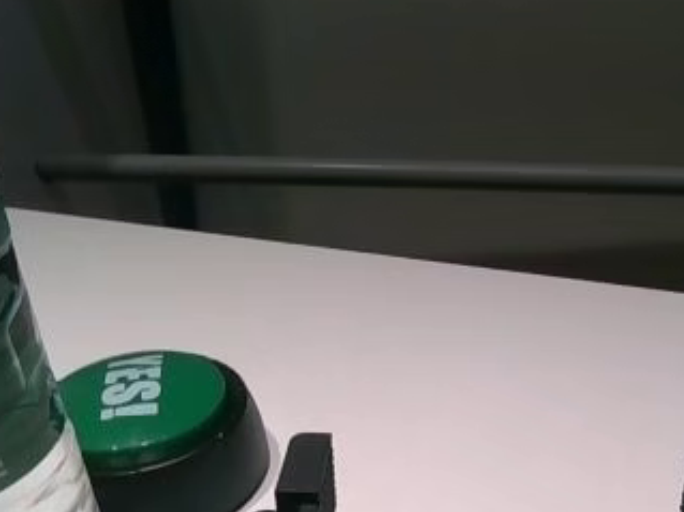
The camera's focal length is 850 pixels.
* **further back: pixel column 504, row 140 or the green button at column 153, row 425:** Pixel column 504, row 140
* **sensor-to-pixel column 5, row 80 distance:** 779 mm
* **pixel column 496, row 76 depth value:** 824 mm
